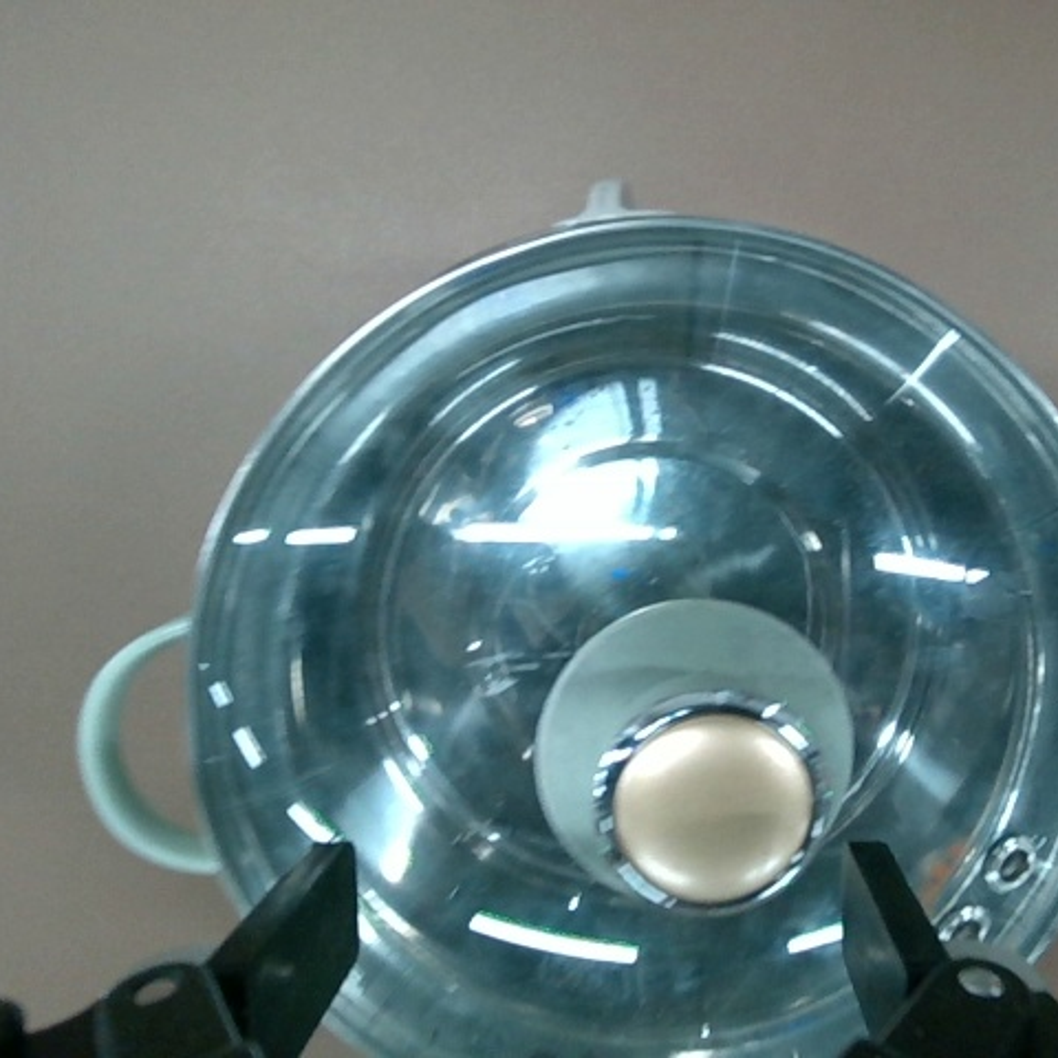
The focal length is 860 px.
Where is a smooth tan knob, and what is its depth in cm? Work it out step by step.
Location: (715, 794)
Edge pixels: (644, 877), (781, 740)
Size in the image = √((781 - 644)² + (877 - 740)²) = 194 px
Real size ≈ 3.6 cm
Depth = focal length · real size / size in the image = 860 · 3.6 / 194 = 16.0 cm
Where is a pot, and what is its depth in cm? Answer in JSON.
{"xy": [671, 563], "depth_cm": 20.4}
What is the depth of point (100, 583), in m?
0.338
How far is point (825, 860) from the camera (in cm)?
20.3
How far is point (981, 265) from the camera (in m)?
0.344
